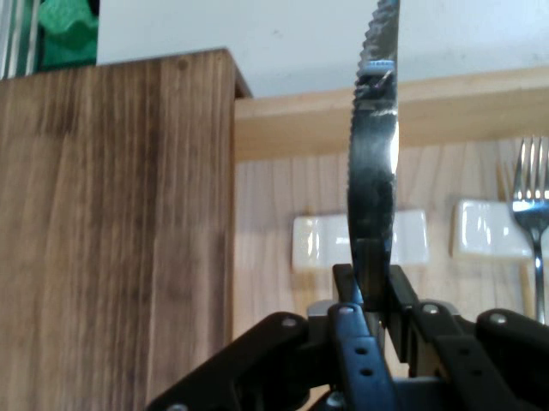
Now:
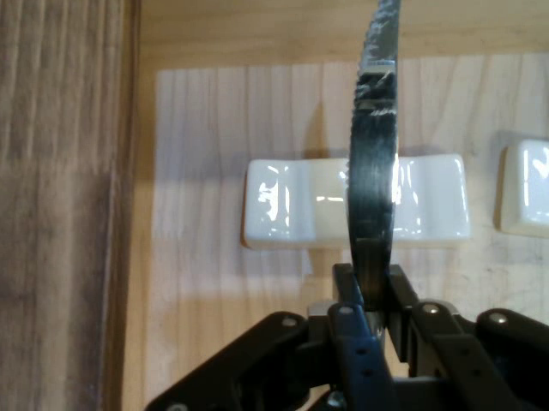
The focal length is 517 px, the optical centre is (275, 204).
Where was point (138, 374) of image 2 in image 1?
hidden
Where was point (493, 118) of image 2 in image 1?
[447, 186]
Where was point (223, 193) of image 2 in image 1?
[278, 238]
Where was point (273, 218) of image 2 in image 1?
[309, 254]
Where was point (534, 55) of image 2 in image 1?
[473, 144]
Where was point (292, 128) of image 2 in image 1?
[320, 196]
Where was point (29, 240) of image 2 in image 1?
[187, 267]
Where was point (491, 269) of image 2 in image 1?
[449, 282]
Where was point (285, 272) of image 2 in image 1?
[318, 287]
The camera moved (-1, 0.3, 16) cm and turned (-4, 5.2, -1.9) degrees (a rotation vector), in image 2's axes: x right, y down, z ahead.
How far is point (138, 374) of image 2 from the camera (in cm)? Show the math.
Same point in image 1: hidden, so can't triangulate
Depth ≈ 25.9 cm
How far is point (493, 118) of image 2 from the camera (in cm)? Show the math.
Same point in image 1: (447, 186)
Lens distortion: small
With the camera's turn undone = (447, 186) rotated by (4, -5.2, 1.9) degrees = (398, 155)
Disparity in x = 398 - 493 = -95 px
Pixels from centre = 398 - 275 = 123 px
Depth = (focal length * move right - pixels from centre * move ahead) / disparity = (517 * (-1) - 123 * 16) / (-95) = (-517 - 1968) / (-95) = -2485 / (-95) = 26.2 cm
